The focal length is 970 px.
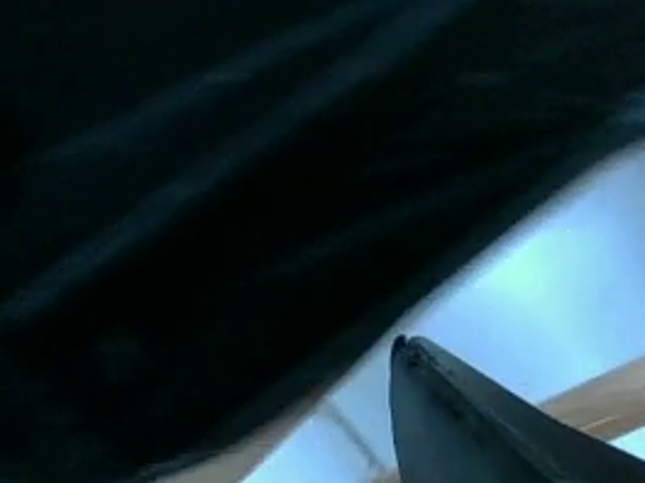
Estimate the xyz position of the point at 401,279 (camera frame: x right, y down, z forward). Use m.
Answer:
(0.006, 0.003, 0.080)

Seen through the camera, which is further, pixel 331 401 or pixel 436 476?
pixel 331 401

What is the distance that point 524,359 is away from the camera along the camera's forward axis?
0.320m

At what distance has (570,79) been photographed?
77 millimetres

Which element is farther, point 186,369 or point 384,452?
point 384,452

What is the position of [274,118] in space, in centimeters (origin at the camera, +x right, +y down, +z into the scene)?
(-0.4, -0.9, 6.9)

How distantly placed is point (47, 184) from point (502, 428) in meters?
0.063

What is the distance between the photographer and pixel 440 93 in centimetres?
7.4

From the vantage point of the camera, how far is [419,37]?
2.79 inches

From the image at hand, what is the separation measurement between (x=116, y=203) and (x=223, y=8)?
0.60 inches

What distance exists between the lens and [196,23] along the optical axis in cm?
6.4

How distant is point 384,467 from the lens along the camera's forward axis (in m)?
0.346

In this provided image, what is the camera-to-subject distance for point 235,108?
6.8 cm

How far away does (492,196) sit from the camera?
79mm

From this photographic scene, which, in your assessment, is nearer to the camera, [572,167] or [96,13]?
[96,13]

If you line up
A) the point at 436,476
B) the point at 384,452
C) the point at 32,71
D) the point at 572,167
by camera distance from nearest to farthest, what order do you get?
the point at 32,71 < the point at 572,167 < the point at 436,476 < the point at 384,452

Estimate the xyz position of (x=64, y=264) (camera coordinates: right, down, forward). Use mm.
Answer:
(-18, 2, 65)

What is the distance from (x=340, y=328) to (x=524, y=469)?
0.029 meters

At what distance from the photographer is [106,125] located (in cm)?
6.4

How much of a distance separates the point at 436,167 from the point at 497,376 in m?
0.259

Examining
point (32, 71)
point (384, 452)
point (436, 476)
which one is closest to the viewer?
point (32, 71)
